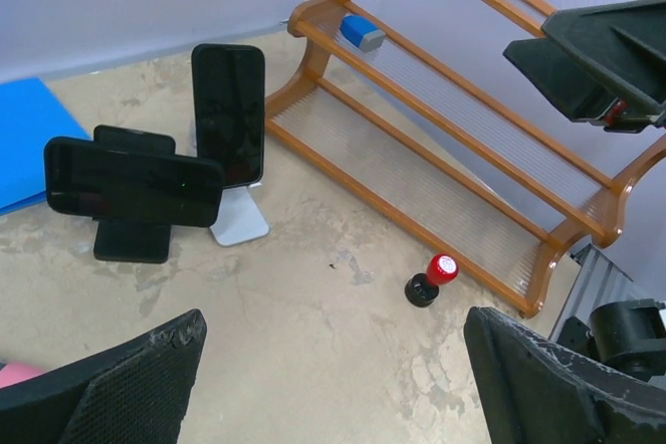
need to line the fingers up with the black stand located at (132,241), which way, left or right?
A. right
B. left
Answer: B.
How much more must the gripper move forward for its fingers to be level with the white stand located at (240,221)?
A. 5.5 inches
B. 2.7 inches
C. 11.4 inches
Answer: C.
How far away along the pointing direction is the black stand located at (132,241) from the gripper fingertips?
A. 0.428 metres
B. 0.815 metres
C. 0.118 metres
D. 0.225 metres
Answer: D.
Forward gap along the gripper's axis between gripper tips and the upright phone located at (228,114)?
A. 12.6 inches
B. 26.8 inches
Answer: A.
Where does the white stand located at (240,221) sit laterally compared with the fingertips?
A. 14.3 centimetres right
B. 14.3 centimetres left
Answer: B.
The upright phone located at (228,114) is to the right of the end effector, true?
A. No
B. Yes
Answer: A.
